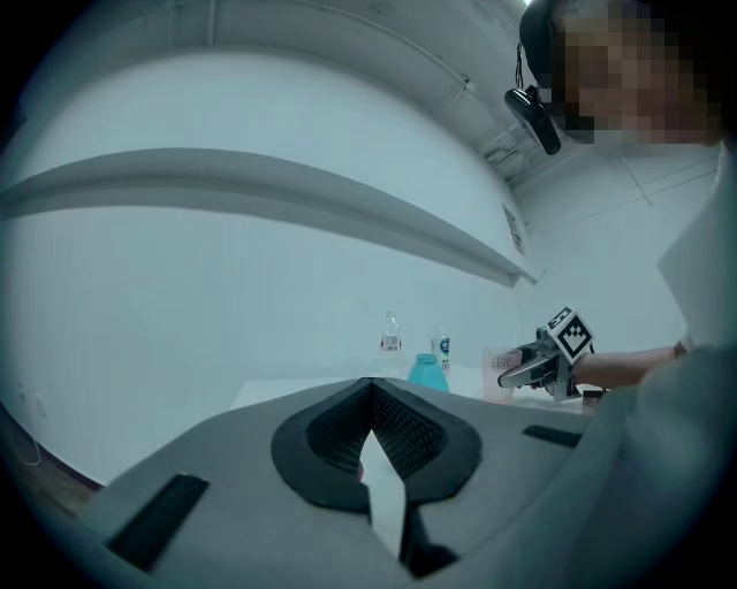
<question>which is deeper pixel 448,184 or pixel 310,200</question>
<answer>Pixel 448,184 is the more distant one.</answer>
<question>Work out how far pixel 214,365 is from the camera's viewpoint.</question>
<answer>The depth is 43.9 cm.</answer>
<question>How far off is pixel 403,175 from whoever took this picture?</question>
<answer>77.0 cm.</answer>
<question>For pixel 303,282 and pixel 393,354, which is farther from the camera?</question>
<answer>Probably pixel 303,282.</answer>
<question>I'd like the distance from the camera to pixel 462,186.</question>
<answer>I'd say 109.2 cm.</answer>
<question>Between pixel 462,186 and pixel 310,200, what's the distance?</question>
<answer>That's roughly 111.3 cm.</answer>
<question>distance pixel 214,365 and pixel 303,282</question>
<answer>About 42.6 cm.</answer>
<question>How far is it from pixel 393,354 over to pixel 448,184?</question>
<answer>The distance is about 113.6 cm.</answer>
